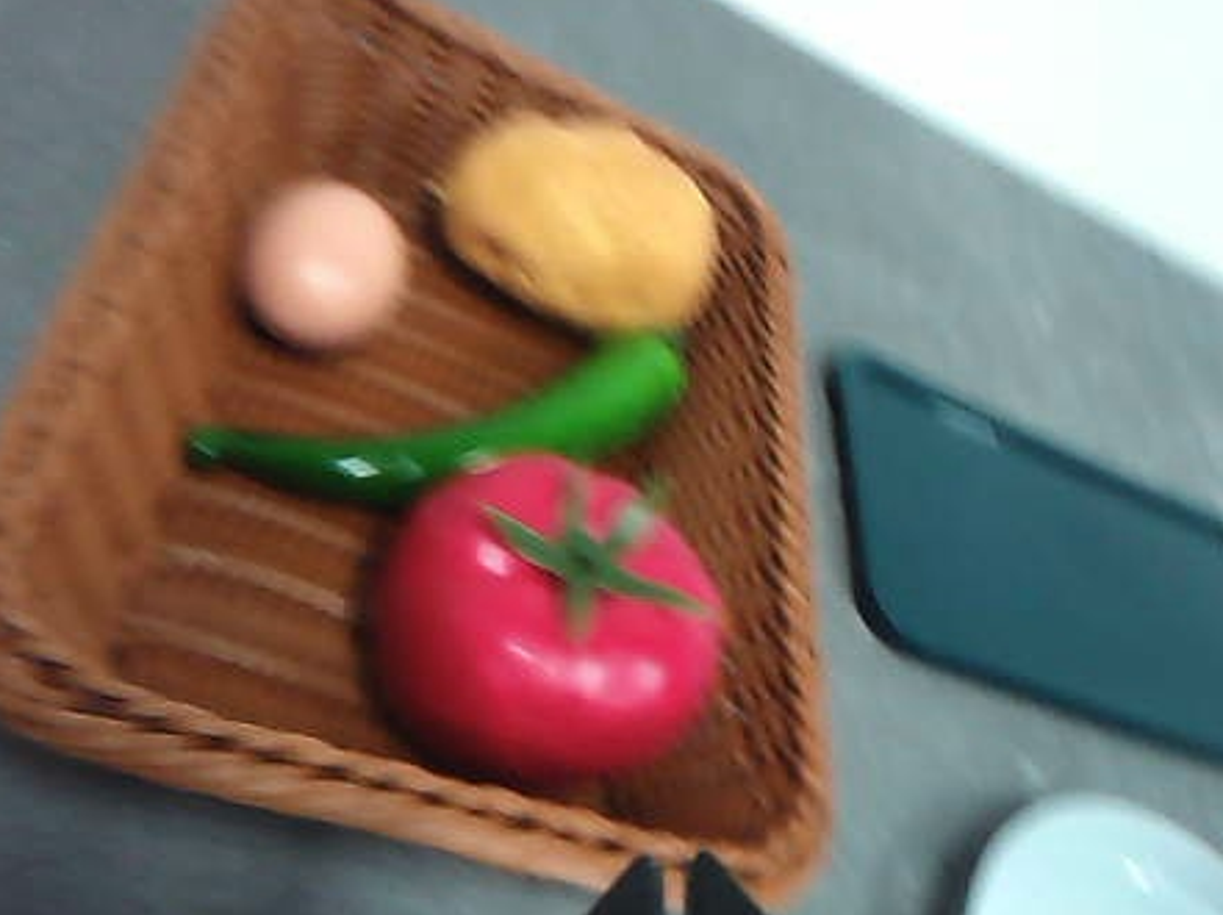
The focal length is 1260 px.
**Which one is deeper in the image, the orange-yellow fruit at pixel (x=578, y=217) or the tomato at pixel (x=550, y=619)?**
orange-yellow fruit

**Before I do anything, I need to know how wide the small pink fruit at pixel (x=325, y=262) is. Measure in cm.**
4.4

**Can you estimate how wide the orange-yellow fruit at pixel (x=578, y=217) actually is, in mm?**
63

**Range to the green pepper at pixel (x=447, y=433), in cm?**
34.6

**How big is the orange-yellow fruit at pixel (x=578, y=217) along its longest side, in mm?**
92

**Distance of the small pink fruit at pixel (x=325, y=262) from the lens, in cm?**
34.2

